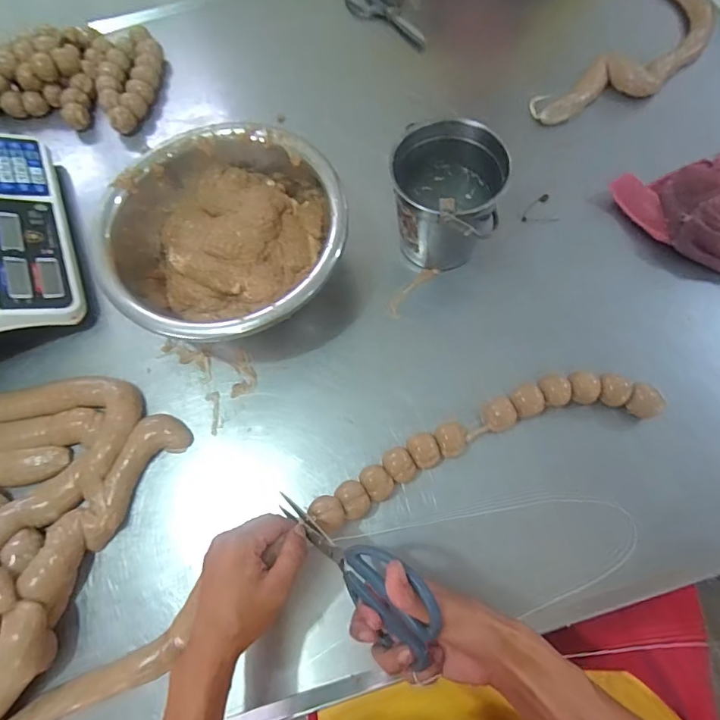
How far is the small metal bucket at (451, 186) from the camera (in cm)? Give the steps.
Opposite edges: (451, 119), (450, 269)
Actual span parallel to the image plane ≈ 18.7 cm
Span in the image = sqrt((451 - 450)^2 + (269 - 119)^2) = 150 px
Focal length ≈ 460 px
Distance from the camera = focal length * actual span / span in the image = 460 * 18.7 / 150 = 57.3 cm
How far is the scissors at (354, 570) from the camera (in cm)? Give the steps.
Opposite edges: (282, 493), (421, 671)
Actual span parallel to the image plane ≈ 19.2 cm
Span in the image = sqrt((421 - 282)^2 + (671 - 493)^2) = 226 px
Distance from the camera = focal length * actual span / span in the image = 460 * 19.2 / 226 = 39.1 cm
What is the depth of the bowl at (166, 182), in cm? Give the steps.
Opposite edges: (98, 232), (348, 232)
Actual span parallel to the image plane ≈ 31.6 cm
Span in the image = 348 - 98 = 250 px
Distance from the camera = focal length * actual span / span in the image = 460 * 31.6 / 250 = 58.1 cm
